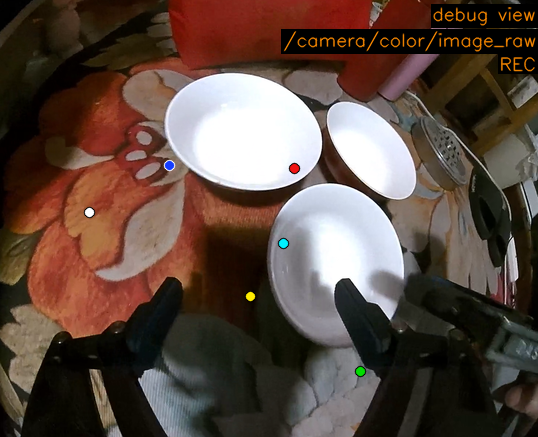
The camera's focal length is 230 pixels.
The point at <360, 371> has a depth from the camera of 6 inches.
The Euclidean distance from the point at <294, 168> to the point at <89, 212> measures 6 inches.
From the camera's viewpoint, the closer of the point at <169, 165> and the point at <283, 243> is the point at <283, 243>.
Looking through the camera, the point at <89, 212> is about 5 inches away.
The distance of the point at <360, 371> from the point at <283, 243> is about 6 inches.
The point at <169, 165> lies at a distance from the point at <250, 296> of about 5 inches.
